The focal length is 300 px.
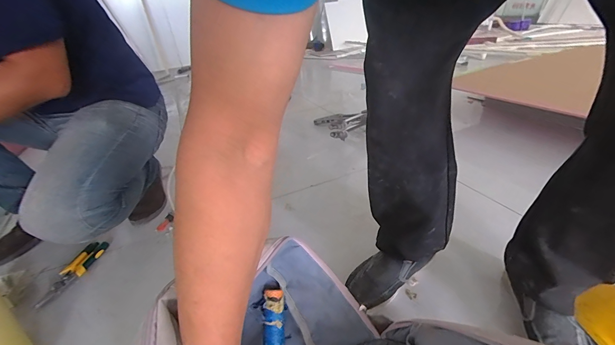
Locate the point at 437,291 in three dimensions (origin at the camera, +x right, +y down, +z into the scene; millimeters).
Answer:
(281, 258, 638)

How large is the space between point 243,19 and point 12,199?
886 millimetres

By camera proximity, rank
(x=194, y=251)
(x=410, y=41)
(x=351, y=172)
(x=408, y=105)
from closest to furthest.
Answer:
(x=194, y=251) → (x=410, y=41) → (x=408, y=105) → (x=351, y=172)

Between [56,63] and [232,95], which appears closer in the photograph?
[232,95]

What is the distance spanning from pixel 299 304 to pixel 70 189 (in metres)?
0.46

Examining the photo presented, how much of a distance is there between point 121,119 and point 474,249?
33.86 inches

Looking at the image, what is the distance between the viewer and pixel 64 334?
1.834 feet

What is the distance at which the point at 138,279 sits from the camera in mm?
694

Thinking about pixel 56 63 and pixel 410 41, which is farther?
pixel 56 63

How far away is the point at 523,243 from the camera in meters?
0.47

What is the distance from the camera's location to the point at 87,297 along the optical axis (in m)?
0.63

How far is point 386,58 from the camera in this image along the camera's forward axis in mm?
359

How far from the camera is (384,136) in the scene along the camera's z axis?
1.385ft

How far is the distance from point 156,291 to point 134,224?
24.5 centimetres

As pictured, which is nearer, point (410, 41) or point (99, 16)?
point (410, 41)

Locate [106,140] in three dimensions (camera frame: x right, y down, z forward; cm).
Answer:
(-40.6, -6.6, 59.7)

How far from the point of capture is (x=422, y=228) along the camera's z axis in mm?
512

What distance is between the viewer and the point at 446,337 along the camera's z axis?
28.1cm

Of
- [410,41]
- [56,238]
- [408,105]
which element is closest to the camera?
[410,41]

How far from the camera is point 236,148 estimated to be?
0.743 ft

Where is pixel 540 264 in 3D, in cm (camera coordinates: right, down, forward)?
(35.2, 13.8, 44.7)

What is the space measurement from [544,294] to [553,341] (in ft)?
0.23

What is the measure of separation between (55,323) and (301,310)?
539mm
